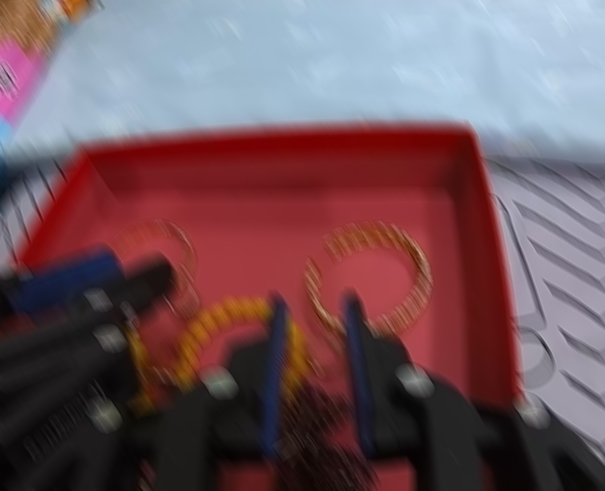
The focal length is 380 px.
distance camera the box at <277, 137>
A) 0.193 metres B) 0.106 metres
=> A
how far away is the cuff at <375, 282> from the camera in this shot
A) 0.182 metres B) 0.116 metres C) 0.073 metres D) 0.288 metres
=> A
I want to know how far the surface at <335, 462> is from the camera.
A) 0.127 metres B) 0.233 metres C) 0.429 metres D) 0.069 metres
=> A
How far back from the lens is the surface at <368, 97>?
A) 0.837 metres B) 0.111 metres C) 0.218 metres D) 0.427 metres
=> C
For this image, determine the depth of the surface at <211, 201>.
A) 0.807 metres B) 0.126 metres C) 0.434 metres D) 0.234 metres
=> D
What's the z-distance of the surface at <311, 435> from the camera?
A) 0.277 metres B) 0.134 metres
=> B
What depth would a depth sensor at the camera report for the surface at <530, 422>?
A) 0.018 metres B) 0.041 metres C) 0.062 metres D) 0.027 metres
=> C
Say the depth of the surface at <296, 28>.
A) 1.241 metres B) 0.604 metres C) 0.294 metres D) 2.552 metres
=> C
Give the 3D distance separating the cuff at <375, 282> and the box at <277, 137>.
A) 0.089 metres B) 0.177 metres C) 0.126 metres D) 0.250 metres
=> A
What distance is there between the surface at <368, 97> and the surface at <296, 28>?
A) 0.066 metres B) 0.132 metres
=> B
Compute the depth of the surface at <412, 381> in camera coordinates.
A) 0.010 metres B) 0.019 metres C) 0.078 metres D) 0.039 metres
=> C
